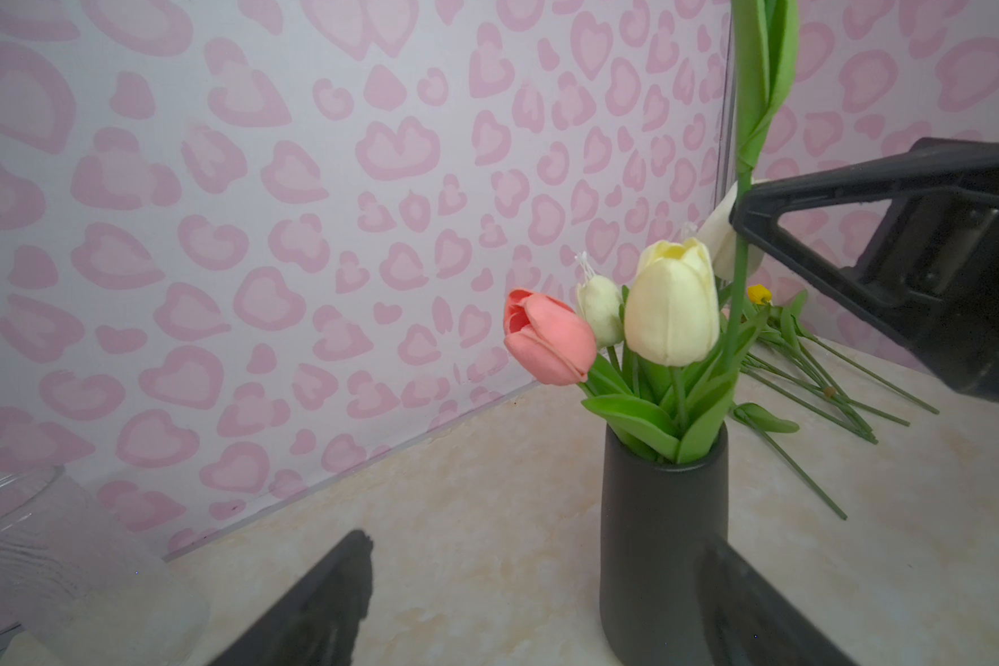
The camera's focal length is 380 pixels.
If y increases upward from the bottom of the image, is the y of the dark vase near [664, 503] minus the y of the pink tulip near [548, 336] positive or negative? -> negative
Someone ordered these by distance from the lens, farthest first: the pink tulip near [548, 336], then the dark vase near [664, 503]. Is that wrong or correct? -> wrong
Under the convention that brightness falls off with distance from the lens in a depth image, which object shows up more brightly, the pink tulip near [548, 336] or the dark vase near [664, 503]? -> the pink tulip
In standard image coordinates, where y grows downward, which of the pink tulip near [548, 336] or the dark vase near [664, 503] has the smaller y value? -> the pink tulip
